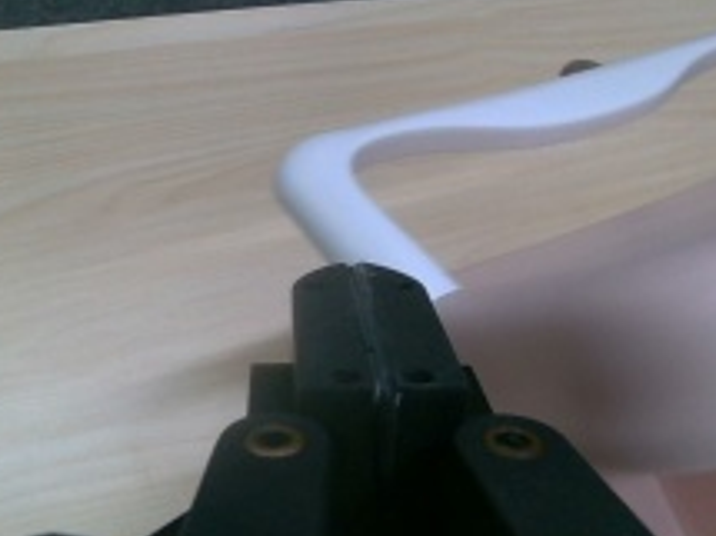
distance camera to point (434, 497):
82 mm.
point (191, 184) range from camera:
380 mm.
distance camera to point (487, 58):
468 mm.
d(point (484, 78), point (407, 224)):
118 mm.
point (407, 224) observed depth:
411 mm.
